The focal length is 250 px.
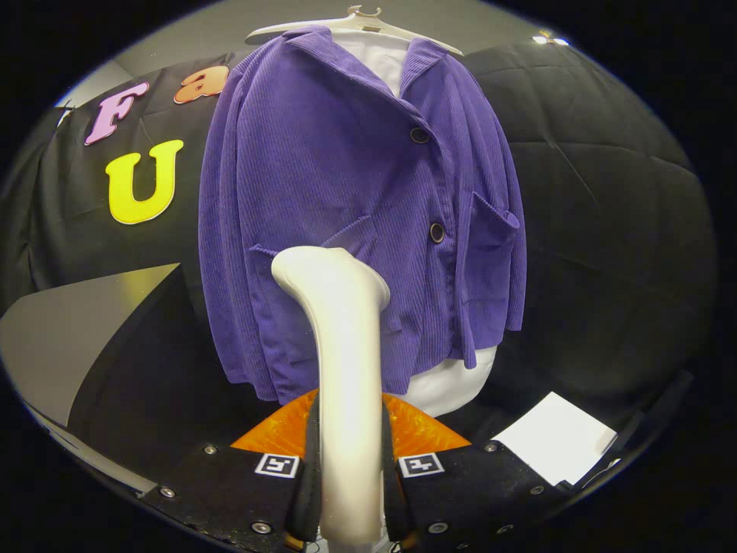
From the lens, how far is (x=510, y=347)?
2.363 ft

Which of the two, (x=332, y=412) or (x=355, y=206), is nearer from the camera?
(x=332, y=412)

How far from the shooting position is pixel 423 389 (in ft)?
0.920

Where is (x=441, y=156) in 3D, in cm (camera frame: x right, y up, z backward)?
(8.0, 14.5, -23.0)

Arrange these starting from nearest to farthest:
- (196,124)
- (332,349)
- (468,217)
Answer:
(332,349) < (468,217) < (196,124)

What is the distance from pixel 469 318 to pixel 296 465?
270 millimetres

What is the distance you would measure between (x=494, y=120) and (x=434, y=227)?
0.745 feet

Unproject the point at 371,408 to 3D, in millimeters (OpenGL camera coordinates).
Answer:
(3, -71, -104)

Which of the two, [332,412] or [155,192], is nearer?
[332,412]

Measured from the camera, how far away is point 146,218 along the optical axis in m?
0.543

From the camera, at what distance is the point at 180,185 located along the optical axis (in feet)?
1.892

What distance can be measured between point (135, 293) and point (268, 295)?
0.141 m

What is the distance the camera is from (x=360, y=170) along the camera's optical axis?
233 millimetres

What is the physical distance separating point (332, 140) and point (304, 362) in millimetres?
253

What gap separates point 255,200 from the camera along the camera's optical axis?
19.6cm

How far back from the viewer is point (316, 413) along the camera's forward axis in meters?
0.106

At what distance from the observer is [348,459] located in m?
0.081

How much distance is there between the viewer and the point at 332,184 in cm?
22.5

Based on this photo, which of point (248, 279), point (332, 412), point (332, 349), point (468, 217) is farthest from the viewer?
point (468, 217)

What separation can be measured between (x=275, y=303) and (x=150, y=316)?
0.121m

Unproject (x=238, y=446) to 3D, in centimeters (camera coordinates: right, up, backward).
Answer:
(-5.0, -7.7, -6.7)

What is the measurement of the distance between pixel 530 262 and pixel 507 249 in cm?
51.3
